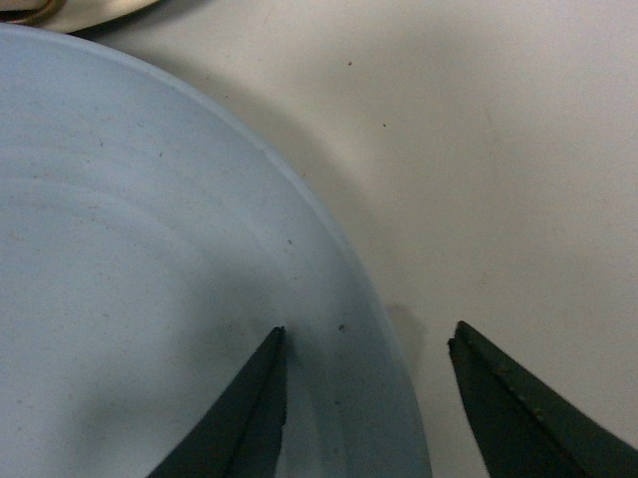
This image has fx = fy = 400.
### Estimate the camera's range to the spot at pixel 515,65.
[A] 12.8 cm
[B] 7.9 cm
[A]

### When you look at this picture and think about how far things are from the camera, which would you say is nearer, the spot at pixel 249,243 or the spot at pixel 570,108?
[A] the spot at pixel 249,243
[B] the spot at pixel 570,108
[A]

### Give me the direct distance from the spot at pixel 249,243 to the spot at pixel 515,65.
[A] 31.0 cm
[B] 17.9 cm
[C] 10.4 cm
[C]

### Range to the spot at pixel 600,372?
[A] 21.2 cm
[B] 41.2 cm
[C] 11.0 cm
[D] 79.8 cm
[C]

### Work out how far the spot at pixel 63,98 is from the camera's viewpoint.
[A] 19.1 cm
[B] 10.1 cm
[B]

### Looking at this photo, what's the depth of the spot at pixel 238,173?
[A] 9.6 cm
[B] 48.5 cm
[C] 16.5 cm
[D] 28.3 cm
[A]

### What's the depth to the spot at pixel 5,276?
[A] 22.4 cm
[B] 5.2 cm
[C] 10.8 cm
[C]

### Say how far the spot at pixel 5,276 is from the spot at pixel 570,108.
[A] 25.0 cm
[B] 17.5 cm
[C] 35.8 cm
[B]

